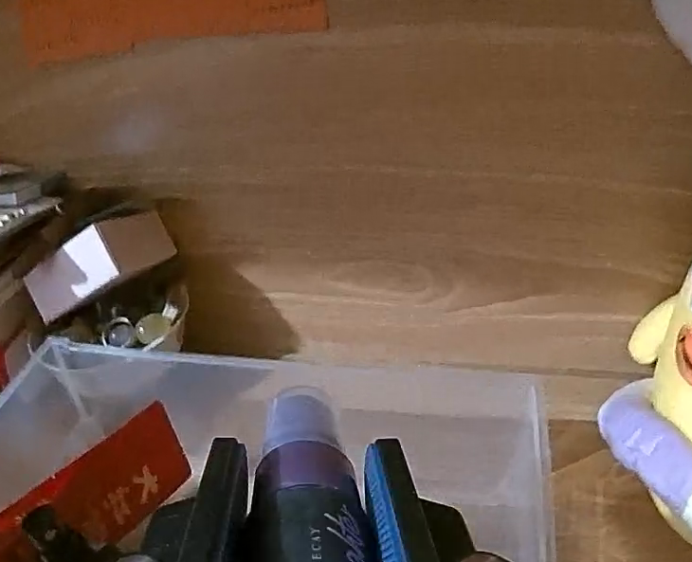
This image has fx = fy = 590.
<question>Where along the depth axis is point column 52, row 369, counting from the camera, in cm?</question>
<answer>Approx. 29.2 cm.</answer>
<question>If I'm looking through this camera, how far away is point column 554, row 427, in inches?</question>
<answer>Approx. 12.7 in.</answer>
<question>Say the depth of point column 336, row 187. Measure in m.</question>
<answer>Approx. 0.338 m.</answer>
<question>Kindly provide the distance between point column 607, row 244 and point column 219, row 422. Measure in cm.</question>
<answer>Approx. 23.8 cm.</answer>
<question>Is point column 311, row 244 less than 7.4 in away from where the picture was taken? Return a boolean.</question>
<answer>False</answer>
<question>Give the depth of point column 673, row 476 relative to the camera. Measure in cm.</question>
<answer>Approx. 19.5 cm.</answer>
